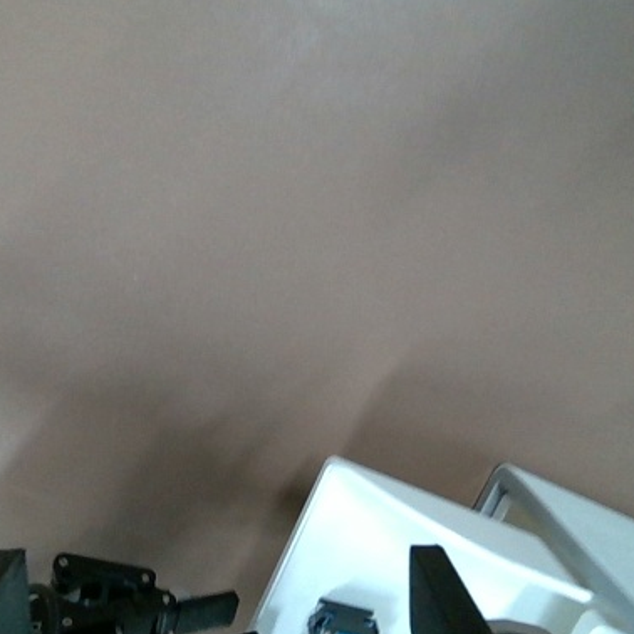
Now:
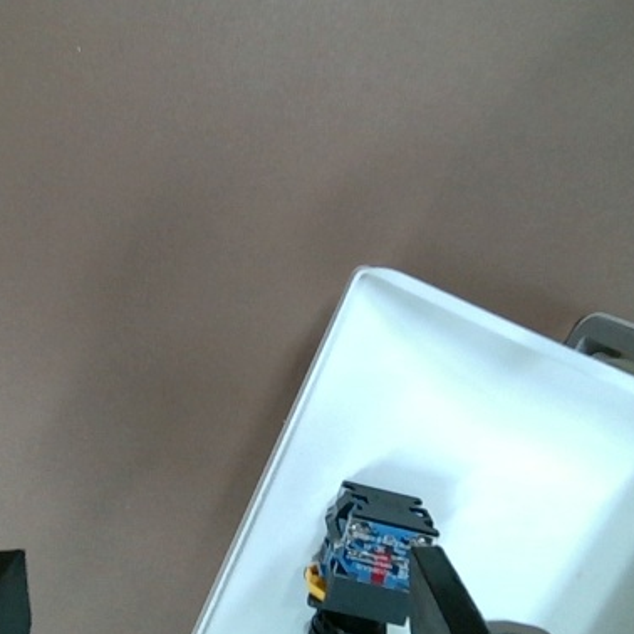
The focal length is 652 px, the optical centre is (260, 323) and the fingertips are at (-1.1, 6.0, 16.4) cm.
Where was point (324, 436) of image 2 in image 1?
[306, 569]
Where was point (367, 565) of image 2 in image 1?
out of view
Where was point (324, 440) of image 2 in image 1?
[306, 571]
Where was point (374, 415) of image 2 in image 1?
[340, 554]
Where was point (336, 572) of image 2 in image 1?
out of view
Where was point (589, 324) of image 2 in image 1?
[500, 473]
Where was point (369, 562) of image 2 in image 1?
out of view
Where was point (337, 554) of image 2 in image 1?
out of view
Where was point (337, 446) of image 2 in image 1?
[316, 575]
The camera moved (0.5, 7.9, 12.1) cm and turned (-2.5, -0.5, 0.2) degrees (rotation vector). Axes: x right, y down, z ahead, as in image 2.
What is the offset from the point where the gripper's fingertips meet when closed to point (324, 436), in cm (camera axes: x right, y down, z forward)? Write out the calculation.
Same point in image 1: (306, 569)
Lens distortion: small
With the camera's turn undone = (306, 569) rotated by (2.5, 0.5, -0.2) degrees = (312, 537)
Parallax in y = 537 - 436 = 101 px
Pixels from centre = 537 - 323 = 214 px
Depth = (focal length × move down - pixels from centre × move ahead) / parallax = (652 × 7.9 - 214 × 12.1) / 101 = (5150.8 - 2589.4) / 101 = 2561.4 / 101 = 25.4 cm
Right of the camera = (x - centre x) × depth / focal length = (324 - 260) × 25.4 / 652 = 2.5 cm
Down from the camera = (y - centre y) × depth / focal length = (436 - 323) × 25.4 / 652 = 4.4 cm
From the fingertips = (right, down, depth) - fingertips = (2.5, 4.4, 25.4) - (-1.1, 6.0, 16.4) = (3.6, -1.6, 9.0) cm
Between the fingers? no
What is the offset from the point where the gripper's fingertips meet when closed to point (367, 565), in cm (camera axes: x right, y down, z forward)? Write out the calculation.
Same point in image 1: out of view, so can't triangulate
Estimated depth ≈ 22.7 cm
Right of the camera = (x - centre x) × depth / focal length = (367 - 260) × 22.7 / 652 = 3.7 cm
Down from the camera = (y - centre y) × depth / focal length = (565 - 323) × 22.7 / 652 = 8.4 cm
From the fingertips = (right, down, depth) - fingertips = (3.7, 8.4, 22.7) - (-1.1, 6.0, 16.4) = (4.8, 2.4, 6.3) cm
Between the fingers? no
